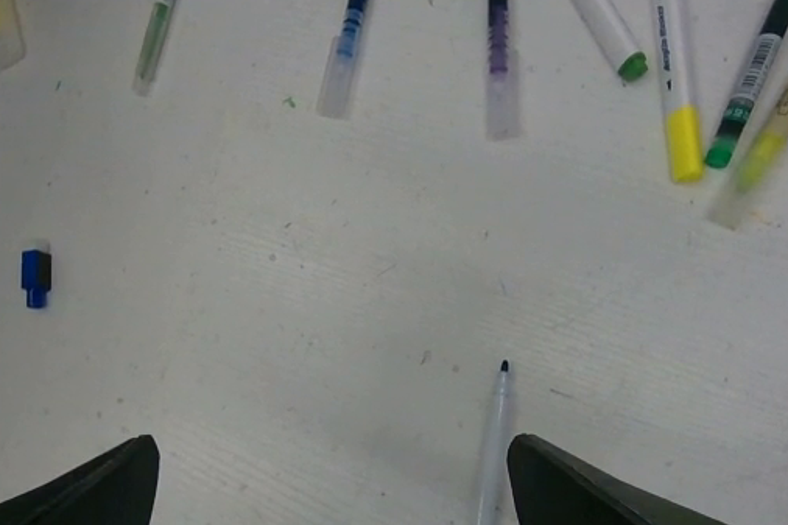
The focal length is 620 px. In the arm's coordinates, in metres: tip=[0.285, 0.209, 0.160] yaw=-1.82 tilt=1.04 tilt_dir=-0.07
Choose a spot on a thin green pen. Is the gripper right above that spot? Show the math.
Thin green pen: at (154, 53)
Going straight down, the gripper lands at: (428, 427)
Offset right in the image ≈ -0.155 m
Offset up in the image ≈ 0.220 m
Image right, in the arm's axes = (cos(yaw), sin(yaw)) = (cos(-1.82), sin(-1.82)) = (-0.247, -0.969)
Image up, in the arm's axes = (-sin(yaw), cos(yaw)) = (0.969, -0.247)
Move = offset right · image right + offset up · image up = -0.155 · (-0.247, -0.969) + 0.220 · (0.969, -0.247) = (0.251, 0.096) m
Target = tip + move = (0.285, 0.209) + (0.251, 0.096) = (0.536, 0.305) m
Length of the move = √(0.251² + 0.096²) = 0.269 m
Lined up (within 0.02 m)? 0.269 ≥ 0.02, so no
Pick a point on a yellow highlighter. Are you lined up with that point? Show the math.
Yellow highlighter: at (684, 131)
Going straight down, the gripper lands at: (428, 427)
Offset right in the image ≈ 0.117 m
Offset up in the image ≈ 0.127 m
Image right, in the arm's axes = (cos(yaw), sin(yaw)) = (cos(-1.82), sin(-1.82)) = (-0.247, -0.969)
Image up, in the arm's axes = (-sin(yaw), cos(yaw)) = (0.969, -0.247)
Move = offset right · image right + offset up · image up = 0.117 · (-0.247, -0.969) + 0.127 · (0.969, -0.247) = (0.094, -0.145) m
Target = tip + move = (0.285, 0.209) + (0.094, -0.145) = (0.379, 0.064) m
Length of the move = √(0.094² + (-0.145)²) = 0.173 m
Lined up (within 0.02 m)? 0.173 ≥ 0.02, so no
